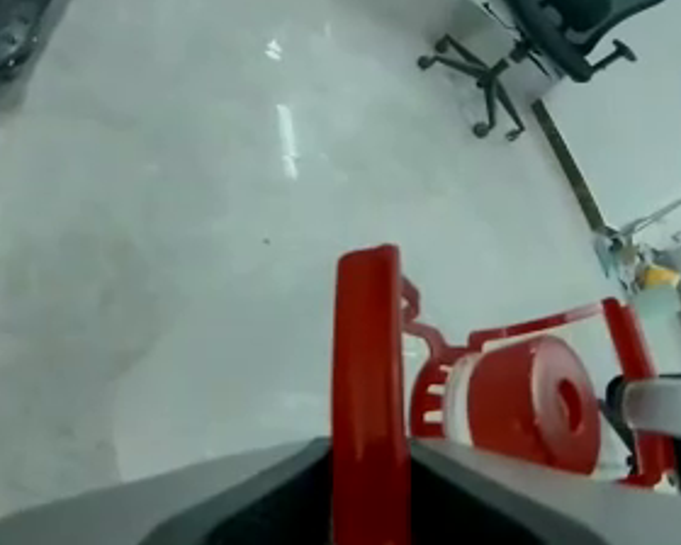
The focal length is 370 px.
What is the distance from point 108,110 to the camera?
610 millimetres

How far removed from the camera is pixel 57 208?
501mm

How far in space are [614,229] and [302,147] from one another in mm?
2060

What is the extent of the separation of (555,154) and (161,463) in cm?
259.4

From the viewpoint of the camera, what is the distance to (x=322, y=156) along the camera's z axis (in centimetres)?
86.9

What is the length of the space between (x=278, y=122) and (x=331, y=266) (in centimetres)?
38.3

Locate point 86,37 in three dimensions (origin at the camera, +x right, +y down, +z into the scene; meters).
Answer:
(-0.566, -0.508, 0.636)

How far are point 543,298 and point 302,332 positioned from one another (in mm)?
987

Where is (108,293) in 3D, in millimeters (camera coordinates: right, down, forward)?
(-346, 32, 502)

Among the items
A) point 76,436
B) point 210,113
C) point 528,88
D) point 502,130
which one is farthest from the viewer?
point 528,88

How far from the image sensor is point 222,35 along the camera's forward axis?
863 mm

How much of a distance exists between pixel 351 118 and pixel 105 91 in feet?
2.091

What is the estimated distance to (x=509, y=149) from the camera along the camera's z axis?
1648 mm

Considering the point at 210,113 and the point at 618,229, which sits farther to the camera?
the point at 618,229

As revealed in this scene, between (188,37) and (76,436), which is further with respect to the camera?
(188,37)

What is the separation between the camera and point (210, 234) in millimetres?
633

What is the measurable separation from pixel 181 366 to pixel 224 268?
0.596 ft

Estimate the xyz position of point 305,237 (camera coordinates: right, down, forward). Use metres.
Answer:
(-0.072, -0.072, 0.744)

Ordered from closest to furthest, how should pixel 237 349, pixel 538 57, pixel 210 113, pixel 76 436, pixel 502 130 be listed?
pixel 76 436, pixel 237 349, pixel 210 113, pixel 538 57, pixel 502 130

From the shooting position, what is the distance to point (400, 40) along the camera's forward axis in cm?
147.6

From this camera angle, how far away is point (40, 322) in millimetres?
434

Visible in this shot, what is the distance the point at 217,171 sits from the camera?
2.278ft

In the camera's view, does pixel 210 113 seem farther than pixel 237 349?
Yes
